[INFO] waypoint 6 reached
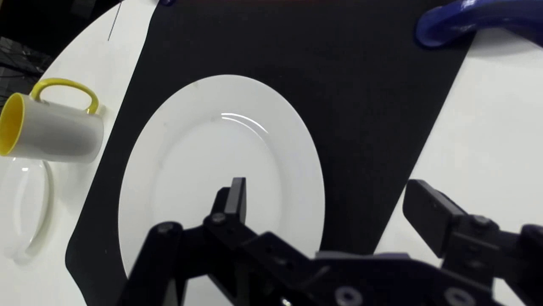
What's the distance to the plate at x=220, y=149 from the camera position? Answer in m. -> About 0.283 m from the camera.
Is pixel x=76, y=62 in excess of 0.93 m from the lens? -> no
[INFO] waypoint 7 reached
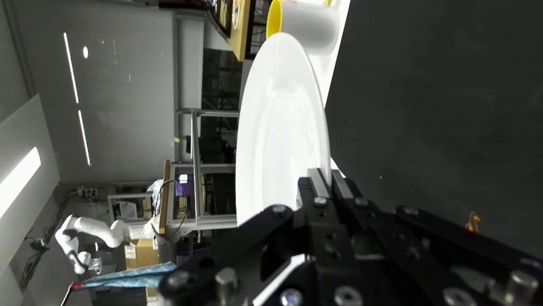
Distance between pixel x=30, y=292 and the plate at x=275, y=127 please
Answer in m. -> Around 5.021 m, point to point.
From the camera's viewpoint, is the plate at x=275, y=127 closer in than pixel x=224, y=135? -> yes
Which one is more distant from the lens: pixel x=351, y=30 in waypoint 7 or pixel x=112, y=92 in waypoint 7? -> Pixel x=112, y=92 in waypoint 7 is farther.
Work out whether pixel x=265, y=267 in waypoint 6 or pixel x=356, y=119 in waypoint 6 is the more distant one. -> Farther: pixel x=356, y=119 in waypoint 6
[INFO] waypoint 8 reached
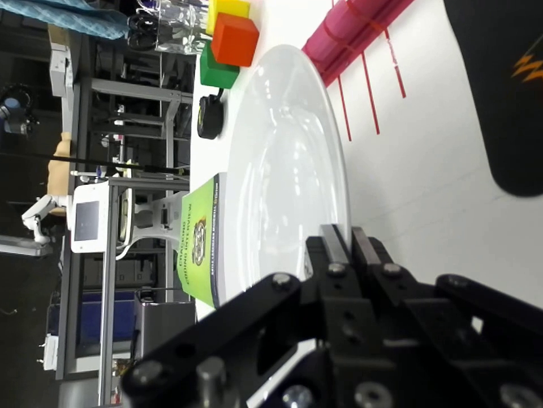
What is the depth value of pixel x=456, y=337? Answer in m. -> Looks like 0.089 m.
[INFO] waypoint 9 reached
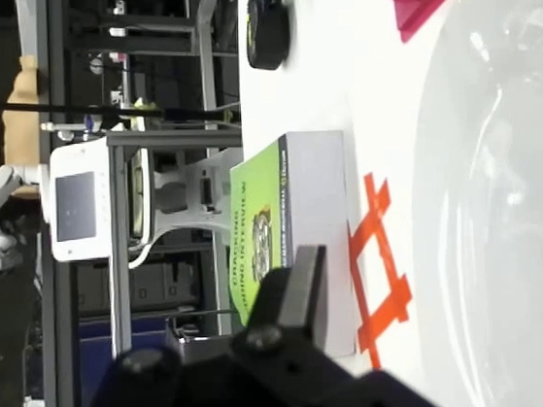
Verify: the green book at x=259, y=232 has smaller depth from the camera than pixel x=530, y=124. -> no
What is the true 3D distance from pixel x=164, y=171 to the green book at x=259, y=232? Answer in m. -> ~1.796 m
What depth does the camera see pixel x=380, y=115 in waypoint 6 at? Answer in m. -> Pixel x=380, y=115 in waypoint 6 sits about 0.217 m away.
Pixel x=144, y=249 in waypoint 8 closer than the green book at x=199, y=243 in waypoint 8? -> no
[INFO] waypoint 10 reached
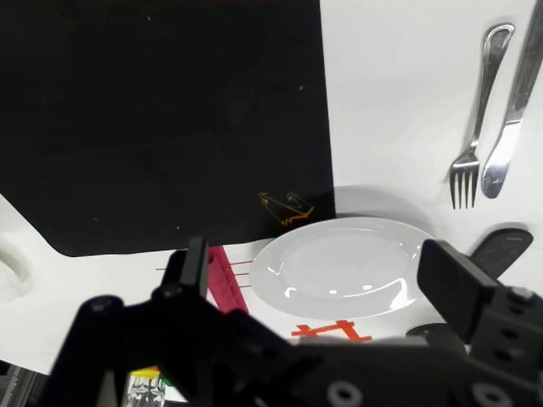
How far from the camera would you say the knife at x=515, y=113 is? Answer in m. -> Maybe 0.352 m.
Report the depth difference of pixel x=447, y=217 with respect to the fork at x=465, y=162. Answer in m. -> My estimate is 0.068 m.
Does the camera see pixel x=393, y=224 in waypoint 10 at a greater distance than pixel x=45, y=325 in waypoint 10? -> no
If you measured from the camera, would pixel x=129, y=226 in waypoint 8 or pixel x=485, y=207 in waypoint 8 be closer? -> That's pixel x=485, y=207 in waypoint 8.
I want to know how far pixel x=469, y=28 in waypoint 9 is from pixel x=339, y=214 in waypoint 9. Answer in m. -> ~0.256 m
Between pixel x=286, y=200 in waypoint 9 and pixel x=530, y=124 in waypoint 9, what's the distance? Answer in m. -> Somewhere around 0.283 m.
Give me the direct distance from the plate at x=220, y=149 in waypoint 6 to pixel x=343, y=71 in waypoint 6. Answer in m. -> Roughly 0.133 m.
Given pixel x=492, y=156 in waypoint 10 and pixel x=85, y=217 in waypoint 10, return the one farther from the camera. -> Farther: pixel x=85, y=217 in waypoint 10
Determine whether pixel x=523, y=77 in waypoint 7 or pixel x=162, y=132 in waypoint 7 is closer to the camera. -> Pixel x=523, y=77 in waypoint 7.
